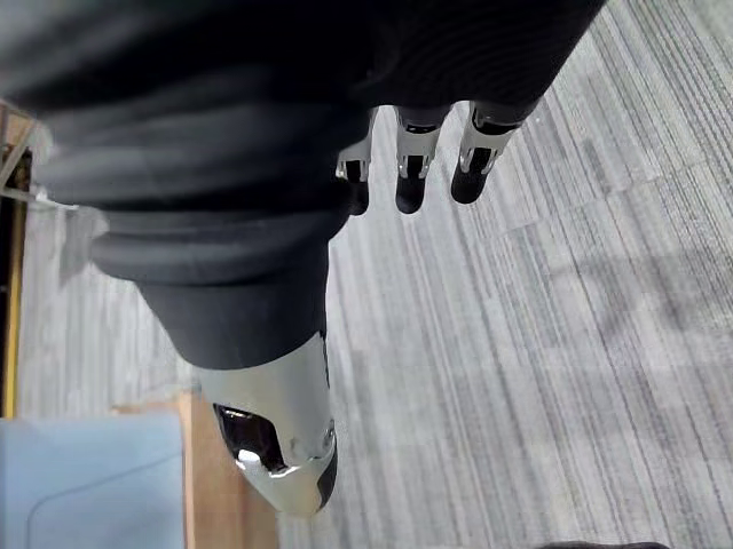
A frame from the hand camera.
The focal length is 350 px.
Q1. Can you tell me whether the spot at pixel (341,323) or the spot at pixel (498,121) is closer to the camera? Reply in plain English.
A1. Out of the spot at pixel (341,323) and the spot at pixel (498,121), closest to the camera is the spot at pixel (498,121).

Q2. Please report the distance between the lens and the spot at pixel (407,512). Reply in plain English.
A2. The spot at pixel (407,512) appears at a camera distance of 23.2 in.

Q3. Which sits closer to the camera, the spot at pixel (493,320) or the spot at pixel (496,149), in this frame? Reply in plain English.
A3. The nearer to the camera, of the spot at pixel (493,320) and the spot at pixel (496,149), is the spot at pixel (496,149).

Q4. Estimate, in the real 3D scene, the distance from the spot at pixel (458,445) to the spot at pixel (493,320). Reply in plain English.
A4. A straight line from the spot at pixel (458,445) to the spot at pixel (493,320) would be 8.2 in long.

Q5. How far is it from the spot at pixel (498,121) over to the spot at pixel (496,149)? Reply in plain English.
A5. As the crow flies, the spot at pixel (498,121) to the spot at pixel (496,149) is 1.1 in.

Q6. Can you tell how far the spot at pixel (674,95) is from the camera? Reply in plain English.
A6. From the viewpoint of this photo, the spot at pixel (674,95) is 18.8 in away.

